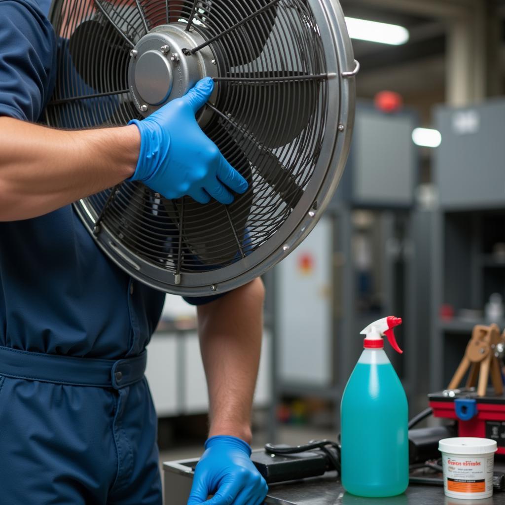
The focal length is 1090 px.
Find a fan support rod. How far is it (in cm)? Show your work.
Location: (277, 79)
Endpoints: (212, 80), (334, 76)
Size in pixels = √((334 − 212)² + (80 − 76)²) = 122 px
Actual size ≈ 17.5 cm
Depth = focal length × actual size / size in pixels = 1090 × 17.5 / 122 = 156.4 cm
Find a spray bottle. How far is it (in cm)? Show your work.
Location: (375, 420)
Endpoints: (374, 496), (377, 320)
Size in pixels = √((377 − 374)² + (496 − 320)²) = 176 px
Actual size ≈ 27.1 cm
Depth = focal length × actual size / size in pixels = 1090 × 27.1 / 176 = 167.8 cm
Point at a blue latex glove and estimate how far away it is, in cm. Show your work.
Location: (184, 153)
Endpoints: (162, 106), (208, 201)
Size in pixels = √((208 − 162)² + (201 − 106)²) = 106 px
Actual size ≈ 16.2 cm
Depth = focal length × actual size / size in pixels = 1090 × 16.2 / 106 = 166.6 cm
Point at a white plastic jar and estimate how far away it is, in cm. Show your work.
Location: (467, 466)
Endpoints: (465, 437), (471, 499)
Size in pixels = √((471 − 465)² + (499 − 437)²) = 62 px
Actual size ≈ 9.6 cm
Depth = focal length × actual size / size in pixels = 1090 × 9.6 / 62 = 168.8 cm
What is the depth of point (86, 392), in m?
1.80
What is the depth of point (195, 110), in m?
1.68
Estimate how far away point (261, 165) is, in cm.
166.6
